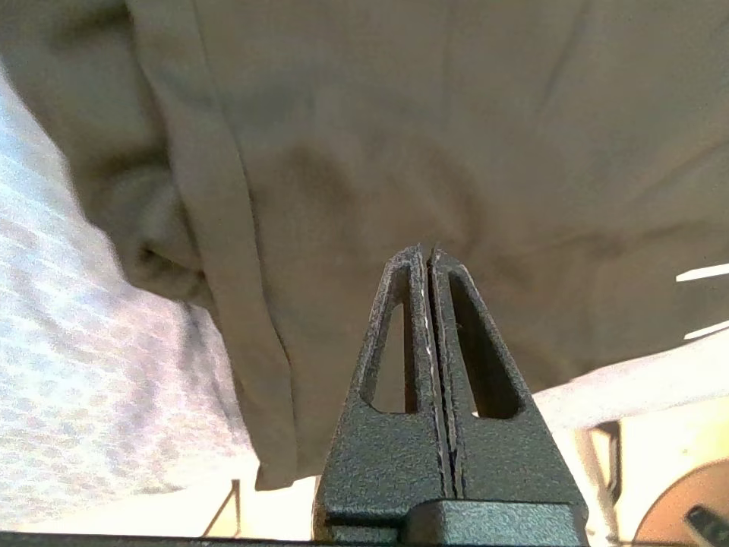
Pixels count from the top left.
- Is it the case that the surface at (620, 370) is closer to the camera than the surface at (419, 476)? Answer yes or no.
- no
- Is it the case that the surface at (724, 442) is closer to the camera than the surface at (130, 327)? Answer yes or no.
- no
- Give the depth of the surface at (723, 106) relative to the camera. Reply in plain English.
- About 0.171m from the camera.
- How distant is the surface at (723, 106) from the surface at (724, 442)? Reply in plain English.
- Somewhere around 1.106m.
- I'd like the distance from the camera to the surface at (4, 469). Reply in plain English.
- About 0.182m from the camera.
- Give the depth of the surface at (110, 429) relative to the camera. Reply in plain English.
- 0.181m or so.
